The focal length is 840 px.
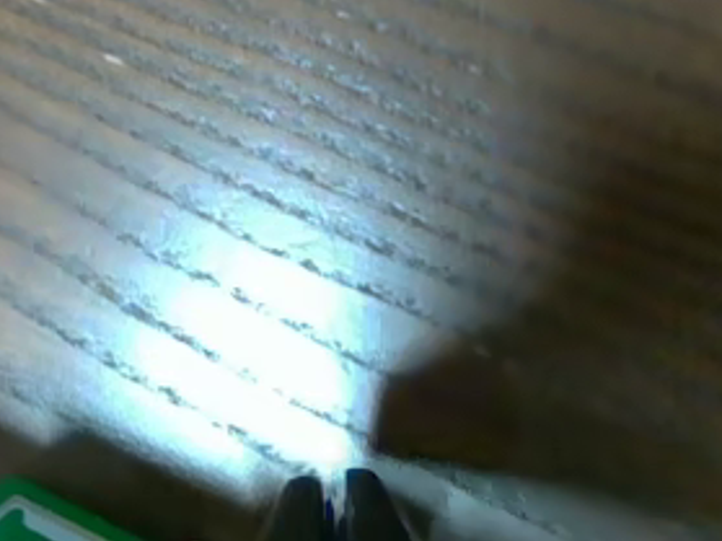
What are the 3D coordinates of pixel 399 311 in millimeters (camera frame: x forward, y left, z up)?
(104, -5, -5)

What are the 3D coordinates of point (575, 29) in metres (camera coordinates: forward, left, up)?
(0.093, -0.024, 0.027)

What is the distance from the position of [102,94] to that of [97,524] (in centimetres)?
6.0

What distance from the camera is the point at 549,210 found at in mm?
98

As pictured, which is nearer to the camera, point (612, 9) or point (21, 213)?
point (612, 9)

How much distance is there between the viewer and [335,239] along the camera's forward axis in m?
0.104

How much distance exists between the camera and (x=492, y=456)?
105 mm

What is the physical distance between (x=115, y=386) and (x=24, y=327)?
0.62 inches

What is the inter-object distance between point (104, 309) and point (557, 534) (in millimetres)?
65

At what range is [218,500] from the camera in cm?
11.5

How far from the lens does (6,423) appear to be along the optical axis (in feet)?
0.397

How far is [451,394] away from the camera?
0.105m

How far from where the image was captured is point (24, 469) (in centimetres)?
12.2

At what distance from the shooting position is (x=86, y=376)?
0.381 ft

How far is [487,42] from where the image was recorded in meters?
0.095

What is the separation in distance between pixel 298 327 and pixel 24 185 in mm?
43

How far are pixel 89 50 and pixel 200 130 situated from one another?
0.018 meters

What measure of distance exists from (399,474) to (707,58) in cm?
6.1

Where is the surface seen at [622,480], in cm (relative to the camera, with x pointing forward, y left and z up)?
(10.2, -3.1, -2.5)
